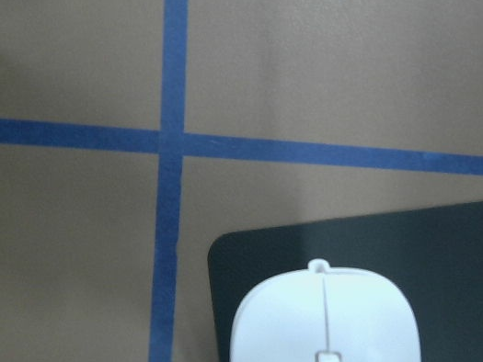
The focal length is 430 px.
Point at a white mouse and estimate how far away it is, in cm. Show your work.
Position in the image: (326, 336)
Edges: (232, 333), (418, 333)
Size in the image = 418 − 232 = 186 px
Actual size ≈ 5.4 cm
Distance from the camera = focal length × actual size / size in the image = 430 × 5.4 / 186 = 12.5 cm
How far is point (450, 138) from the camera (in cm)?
21.9
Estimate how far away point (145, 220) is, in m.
0.18
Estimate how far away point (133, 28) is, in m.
0.18
